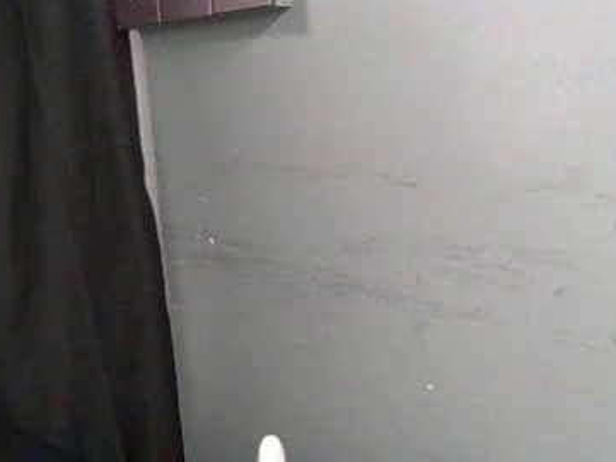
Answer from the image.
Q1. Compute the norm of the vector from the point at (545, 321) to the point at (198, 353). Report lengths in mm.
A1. 510

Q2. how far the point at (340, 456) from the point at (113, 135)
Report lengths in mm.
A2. 538

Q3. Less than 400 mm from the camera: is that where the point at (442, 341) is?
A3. no

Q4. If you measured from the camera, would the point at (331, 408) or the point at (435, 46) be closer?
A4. point at (435, 46)

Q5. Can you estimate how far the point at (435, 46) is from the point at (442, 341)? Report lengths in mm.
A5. 324

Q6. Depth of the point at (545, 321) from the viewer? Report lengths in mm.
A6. 717

